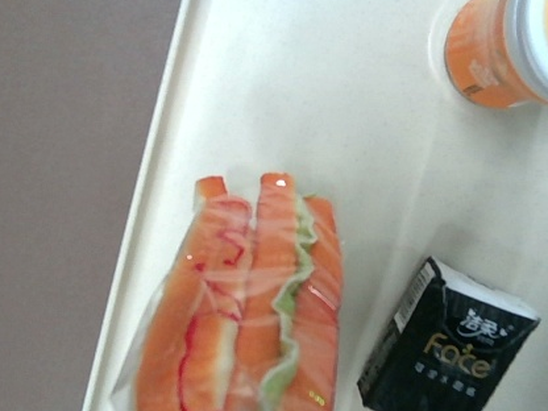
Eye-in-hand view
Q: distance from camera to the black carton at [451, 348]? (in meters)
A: 0.217 meters or so.
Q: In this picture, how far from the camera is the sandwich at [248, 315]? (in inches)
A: About 4.7 inches from the camera.
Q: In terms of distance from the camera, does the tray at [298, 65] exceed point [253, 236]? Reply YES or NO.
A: YES
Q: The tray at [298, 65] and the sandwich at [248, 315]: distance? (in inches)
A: It comes to 5.5 inches.
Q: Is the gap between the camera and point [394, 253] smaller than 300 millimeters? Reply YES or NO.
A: YES
